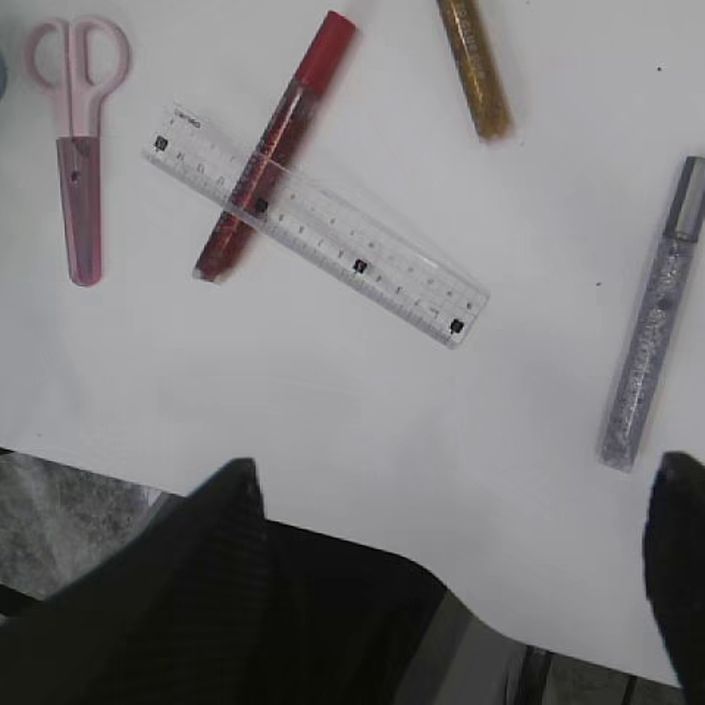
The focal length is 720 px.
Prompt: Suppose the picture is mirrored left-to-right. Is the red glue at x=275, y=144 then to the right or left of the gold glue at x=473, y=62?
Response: right

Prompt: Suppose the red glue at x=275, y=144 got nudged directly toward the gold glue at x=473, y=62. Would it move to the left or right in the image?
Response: right

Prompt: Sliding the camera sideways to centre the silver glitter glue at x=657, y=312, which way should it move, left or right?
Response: right

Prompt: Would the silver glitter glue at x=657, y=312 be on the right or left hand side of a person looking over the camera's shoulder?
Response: right

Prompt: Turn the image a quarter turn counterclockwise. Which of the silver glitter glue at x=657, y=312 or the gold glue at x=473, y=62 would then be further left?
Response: the gold glue

